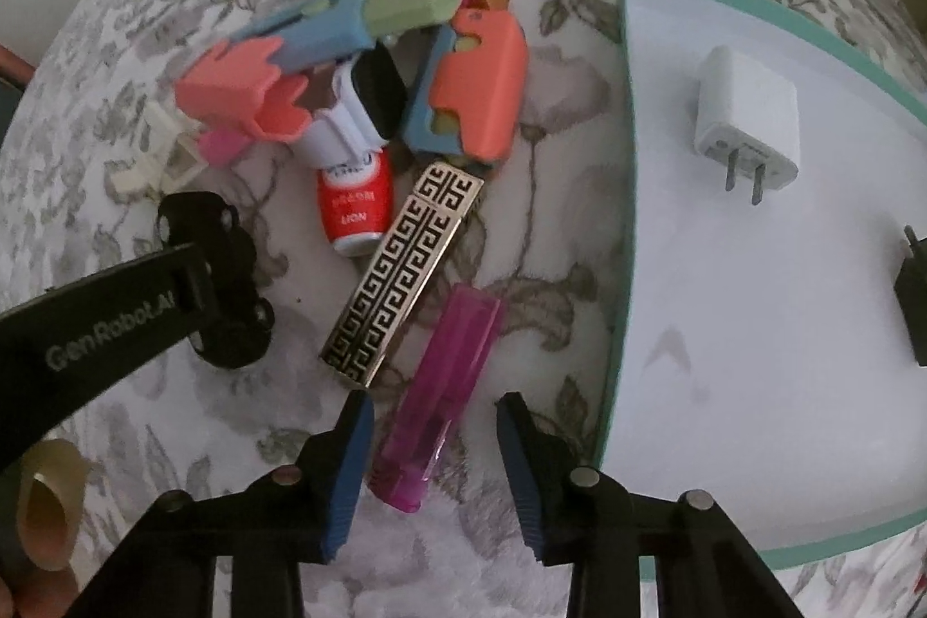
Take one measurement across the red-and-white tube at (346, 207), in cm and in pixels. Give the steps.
True size ≈ 2.6 cm
Edge pixels: (320, 213), (393, 198)
Apparent size = √((393 - 320)² + (213 - 198)²) = 75 px
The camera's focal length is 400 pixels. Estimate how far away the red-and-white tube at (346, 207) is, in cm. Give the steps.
Depth = focal length · true size / apparent size = 400 · 2.6 / 75 = 13.9 cm
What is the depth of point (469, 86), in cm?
12.4
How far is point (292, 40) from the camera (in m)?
0.099
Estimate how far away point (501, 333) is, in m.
0.133
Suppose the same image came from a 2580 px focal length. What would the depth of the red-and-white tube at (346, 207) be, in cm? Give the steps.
Depth = focal length · true size / apparent size = 2580 · 2.6 / 75 = 89.4 cm
